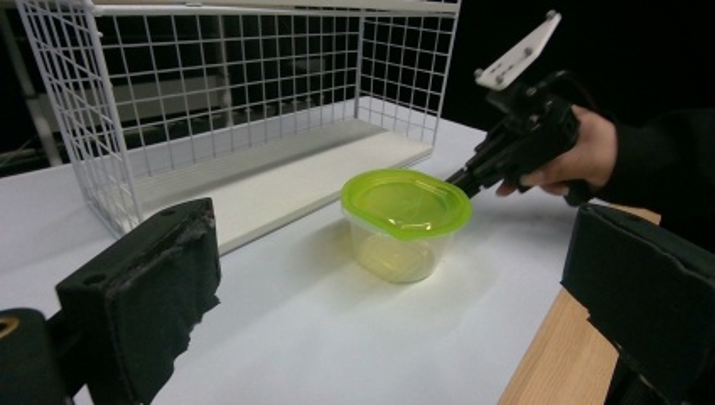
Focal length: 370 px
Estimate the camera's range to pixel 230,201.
About 36 cm.
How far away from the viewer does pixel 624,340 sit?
I'd estimate 8 cm.
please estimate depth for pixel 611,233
Roughly 8 cm from the viewpoint.
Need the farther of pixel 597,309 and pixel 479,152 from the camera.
That would be pixel 479,152.
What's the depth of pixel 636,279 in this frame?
That's 7 cm.
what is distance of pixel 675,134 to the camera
About 32 cm from the camera.
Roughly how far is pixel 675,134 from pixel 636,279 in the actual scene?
~34 cm
